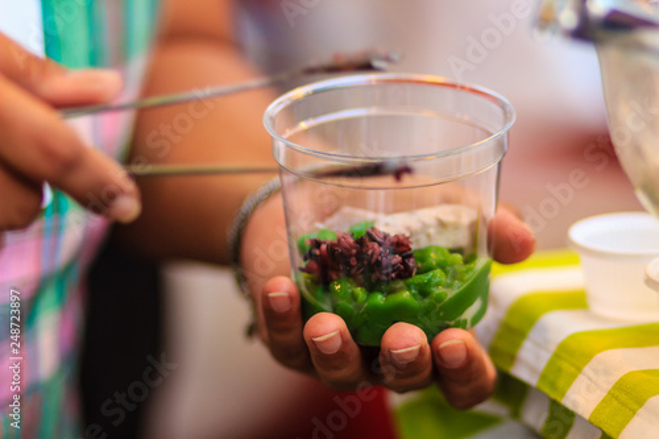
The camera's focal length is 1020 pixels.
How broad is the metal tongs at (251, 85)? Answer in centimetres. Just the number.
3.7
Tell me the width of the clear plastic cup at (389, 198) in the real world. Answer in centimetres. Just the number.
9.1
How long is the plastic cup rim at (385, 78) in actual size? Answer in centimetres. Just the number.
9.5
